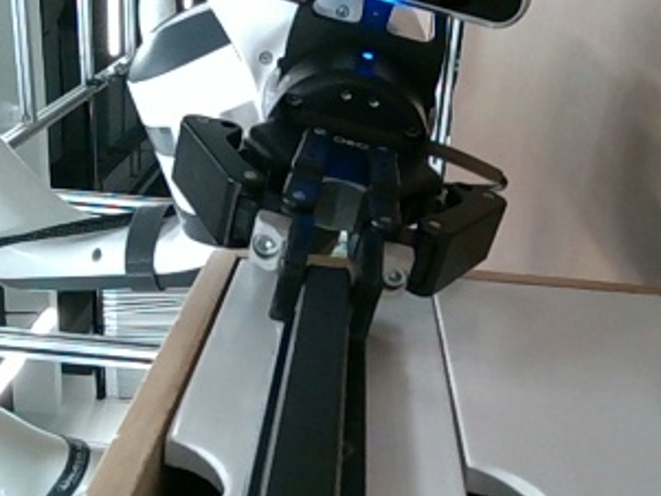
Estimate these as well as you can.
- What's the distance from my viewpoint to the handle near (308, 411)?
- 7.1 inches
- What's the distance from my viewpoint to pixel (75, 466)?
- 28.7 inches
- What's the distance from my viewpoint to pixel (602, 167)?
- 19.9 inches
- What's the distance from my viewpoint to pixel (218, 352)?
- 10.3 inches
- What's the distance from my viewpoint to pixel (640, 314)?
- 12.8 inches
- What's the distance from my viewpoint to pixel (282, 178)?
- 11.6 inches
